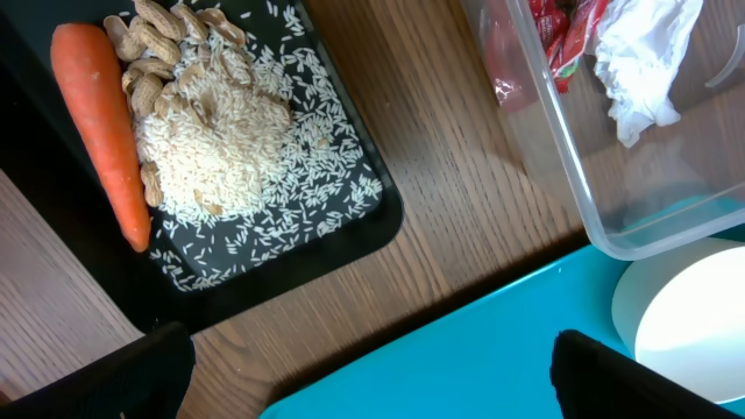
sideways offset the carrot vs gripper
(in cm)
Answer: 15.2 cm to the left.
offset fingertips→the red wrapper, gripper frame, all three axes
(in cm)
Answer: 10.2 cm to the right / 6.8 cm up / 15.9 cm forward.
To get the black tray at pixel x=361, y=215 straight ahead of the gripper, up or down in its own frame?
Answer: Down.
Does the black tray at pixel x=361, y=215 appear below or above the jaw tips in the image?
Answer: Above.
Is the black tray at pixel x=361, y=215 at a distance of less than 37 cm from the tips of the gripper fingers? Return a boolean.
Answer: True
